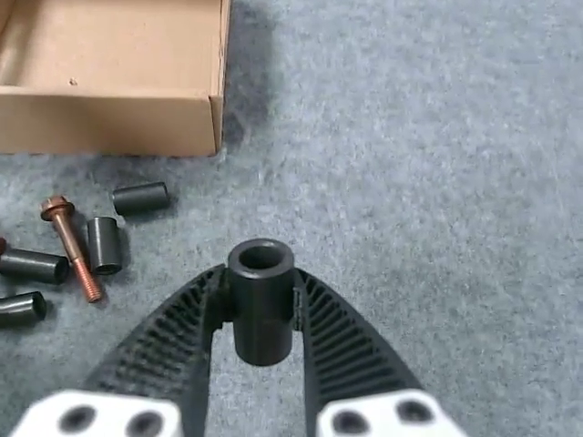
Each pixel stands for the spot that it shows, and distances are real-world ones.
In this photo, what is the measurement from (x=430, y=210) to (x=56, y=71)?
0.31 m

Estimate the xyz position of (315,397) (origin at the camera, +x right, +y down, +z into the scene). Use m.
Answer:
(0.006, 0.037, 0.084)

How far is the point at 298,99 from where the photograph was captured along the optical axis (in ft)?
1.10

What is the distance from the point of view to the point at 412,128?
0.33m

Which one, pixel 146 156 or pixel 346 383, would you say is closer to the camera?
pixel 346 383

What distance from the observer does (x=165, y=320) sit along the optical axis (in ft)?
0.33

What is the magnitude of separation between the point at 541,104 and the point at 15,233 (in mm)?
408

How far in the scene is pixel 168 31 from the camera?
14.13 inches

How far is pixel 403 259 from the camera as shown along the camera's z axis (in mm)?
283

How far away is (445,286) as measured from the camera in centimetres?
27.7

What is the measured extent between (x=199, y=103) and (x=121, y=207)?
87mm

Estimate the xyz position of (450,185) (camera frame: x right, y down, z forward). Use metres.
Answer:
(0.122, -0.021, 0.307)

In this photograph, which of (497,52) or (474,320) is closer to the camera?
(474,320)

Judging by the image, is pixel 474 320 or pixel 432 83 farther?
pixel 432 83

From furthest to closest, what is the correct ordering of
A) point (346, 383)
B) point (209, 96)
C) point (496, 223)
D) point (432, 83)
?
1. point (432, 83)
2. point (496, 223)
3. point (209, 96)
4. point (346, 383)

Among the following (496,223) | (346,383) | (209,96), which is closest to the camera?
(346,383)

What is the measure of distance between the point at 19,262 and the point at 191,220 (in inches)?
4.17

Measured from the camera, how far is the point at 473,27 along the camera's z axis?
372 mm

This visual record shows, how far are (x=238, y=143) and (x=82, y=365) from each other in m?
0.18

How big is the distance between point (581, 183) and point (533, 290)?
0.323ft

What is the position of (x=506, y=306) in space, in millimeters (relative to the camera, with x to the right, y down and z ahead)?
(145, 61, 273)

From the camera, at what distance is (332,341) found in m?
0.10

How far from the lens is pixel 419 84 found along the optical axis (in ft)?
1.13
